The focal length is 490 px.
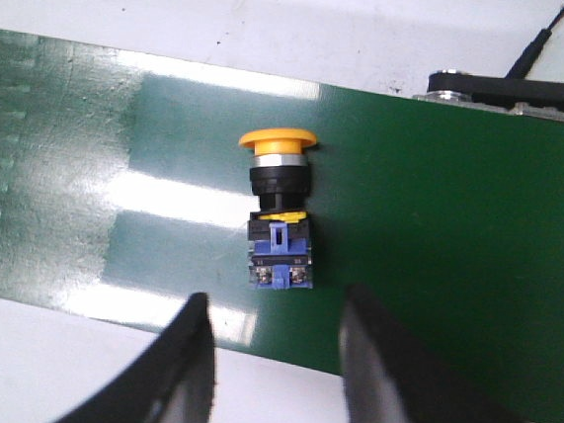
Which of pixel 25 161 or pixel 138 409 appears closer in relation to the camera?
pixel 138 409

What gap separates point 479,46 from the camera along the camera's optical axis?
0.320 meters

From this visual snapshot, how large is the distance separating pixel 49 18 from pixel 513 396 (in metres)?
0.378

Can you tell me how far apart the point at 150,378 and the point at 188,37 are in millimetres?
289

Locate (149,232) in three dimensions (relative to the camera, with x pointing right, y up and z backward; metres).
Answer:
(-0.071, -0.011, -0.260)

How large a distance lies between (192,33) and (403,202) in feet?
0.631

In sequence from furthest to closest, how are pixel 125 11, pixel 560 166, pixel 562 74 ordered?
pixel 125 11, pixel 562 74, pixel 560 166

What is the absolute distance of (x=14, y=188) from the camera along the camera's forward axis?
266mm

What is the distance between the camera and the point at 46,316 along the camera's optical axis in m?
0.335

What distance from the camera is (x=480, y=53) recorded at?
320 millimetres

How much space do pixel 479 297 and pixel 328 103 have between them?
0.410 feet

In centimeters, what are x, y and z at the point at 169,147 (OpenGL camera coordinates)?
(-6.1, 3.4, -26.1)

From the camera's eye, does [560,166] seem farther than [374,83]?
No

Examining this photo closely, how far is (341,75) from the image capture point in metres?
0.326

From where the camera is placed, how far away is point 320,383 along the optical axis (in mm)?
320

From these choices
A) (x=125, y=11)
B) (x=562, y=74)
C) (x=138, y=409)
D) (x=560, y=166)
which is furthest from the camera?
(x=125, y=11)

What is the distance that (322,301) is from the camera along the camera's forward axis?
0.253 m

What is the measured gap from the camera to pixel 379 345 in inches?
4.09

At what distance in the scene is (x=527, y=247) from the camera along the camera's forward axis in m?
0.247

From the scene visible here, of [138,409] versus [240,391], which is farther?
[240,391]

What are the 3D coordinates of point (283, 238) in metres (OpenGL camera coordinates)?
(0.001, -0.013, -0.228)

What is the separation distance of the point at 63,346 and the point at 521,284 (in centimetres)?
28.6

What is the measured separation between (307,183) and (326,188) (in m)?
0.011
